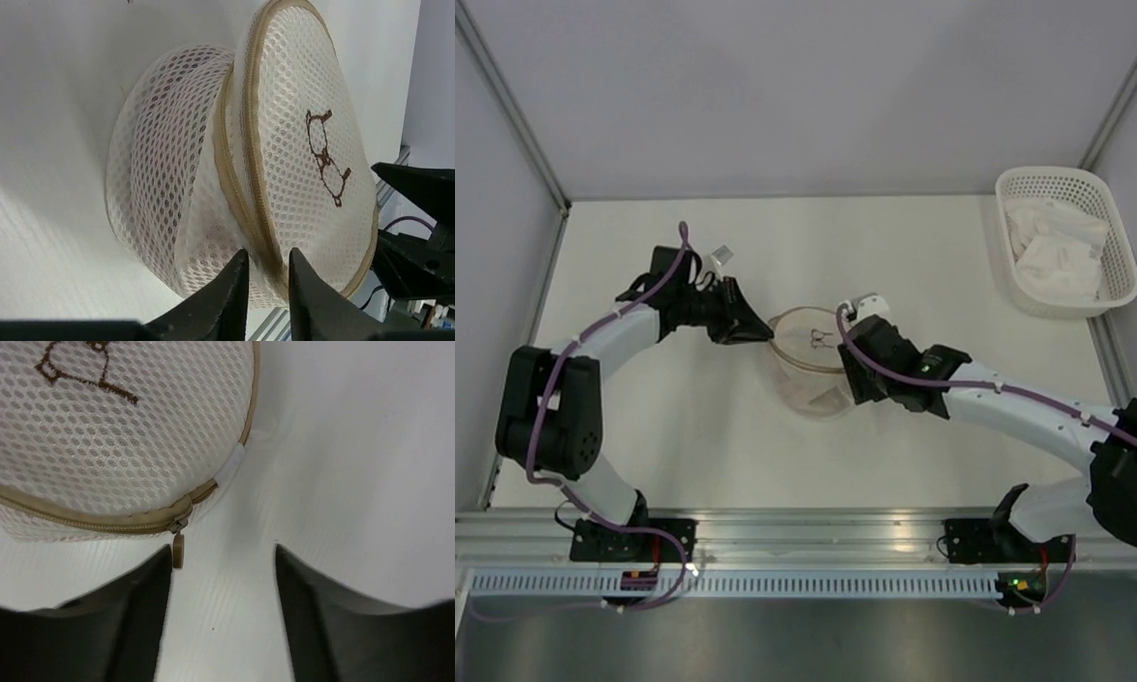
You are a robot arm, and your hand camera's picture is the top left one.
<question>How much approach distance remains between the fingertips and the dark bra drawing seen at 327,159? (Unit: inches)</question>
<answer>2.8 in</answer>
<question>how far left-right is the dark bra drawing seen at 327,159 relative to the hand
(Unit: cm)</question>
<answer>3.3 cm to the right</answer>
